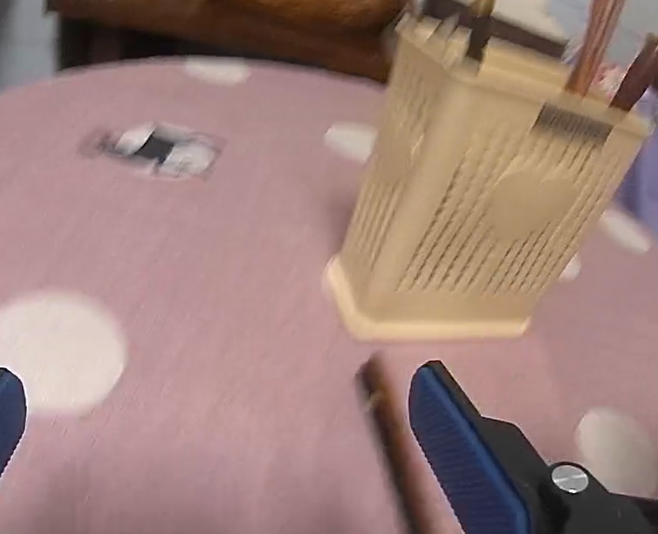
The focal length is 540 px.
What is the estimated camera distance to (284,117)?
1.615 ft

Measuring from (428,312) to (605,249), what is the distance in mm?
292

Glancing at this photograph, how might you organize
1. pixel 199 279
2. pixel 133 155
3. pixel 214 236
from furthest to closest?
1. pixel 133 155
2. pixel 214 236
3. pixel 199 279

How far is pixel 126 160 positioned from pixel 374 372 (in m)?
0.232

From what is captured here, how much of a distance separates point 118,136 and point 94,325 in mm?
198

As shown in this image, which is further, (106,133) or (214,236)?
(106,133)

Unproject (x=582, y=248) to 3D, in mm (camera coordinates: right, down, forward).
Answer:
(246, -13, 474)

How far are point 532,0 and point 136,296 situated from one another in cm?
70.6

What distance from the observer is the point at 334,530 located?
0.205 metres

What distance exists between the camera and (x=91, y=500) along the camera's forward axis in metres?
0.179

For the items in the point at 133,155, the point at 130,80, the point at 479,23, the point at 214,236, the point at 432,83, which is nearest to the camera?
the point at 479,23

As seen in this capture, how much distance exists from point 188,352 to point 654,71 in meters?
0.296

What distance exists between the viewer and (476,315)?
318 mm

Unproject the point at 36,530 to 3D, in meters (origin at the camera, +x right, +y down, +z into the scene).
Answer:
(-0.102, 0.102, 0.160)

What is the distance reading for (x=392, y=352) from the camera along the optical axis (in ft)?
0.970

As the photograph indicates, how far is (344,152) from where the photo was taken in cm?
47.0

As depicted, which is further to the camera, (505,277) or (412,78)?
(505,277)

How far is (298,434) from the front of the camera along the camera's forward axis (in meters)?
0.236

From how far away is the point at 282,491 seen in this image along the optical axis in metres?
0.211

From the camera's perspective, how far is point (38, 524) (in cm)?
16.2

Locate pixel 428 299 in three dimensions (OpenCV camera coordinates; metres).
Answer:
(0.055, 0.018, 0.295)

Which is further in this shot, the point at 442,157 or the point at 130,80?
the point at 130,80

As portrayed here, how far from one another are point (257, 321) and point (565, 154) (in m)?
0.180
